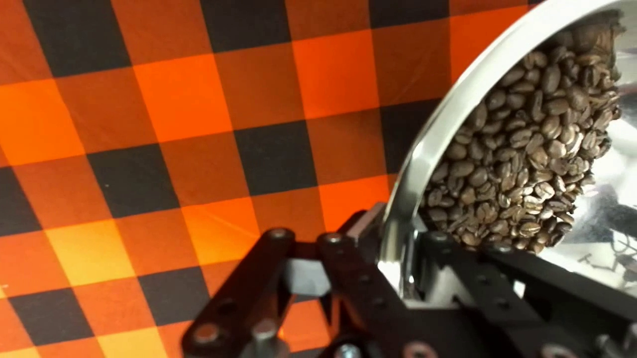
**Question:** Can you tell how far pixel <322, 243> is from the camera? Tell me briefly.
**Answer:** It's roughly 12.1 cm from the lens.

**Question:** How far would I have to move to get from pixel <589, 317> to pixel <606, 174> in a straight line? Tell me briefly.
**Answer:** About 13.1 cm, straight-line.

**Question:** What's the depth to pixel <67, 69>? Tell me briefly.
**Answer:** The camera is 18.1 cm from pixel <67, 69>.

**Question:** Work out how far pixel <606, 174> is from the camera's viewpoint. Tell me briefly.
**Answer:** Somewhere near 19.5 cm.

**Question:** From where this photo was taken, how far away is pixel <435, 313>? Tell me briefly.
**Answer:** 9.0 cm, roughly.

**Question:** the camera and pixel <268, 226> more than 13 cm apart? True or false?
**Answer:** true

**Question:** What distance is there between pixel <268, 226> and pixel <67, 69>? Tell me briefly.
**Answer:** About 13.3 cm.

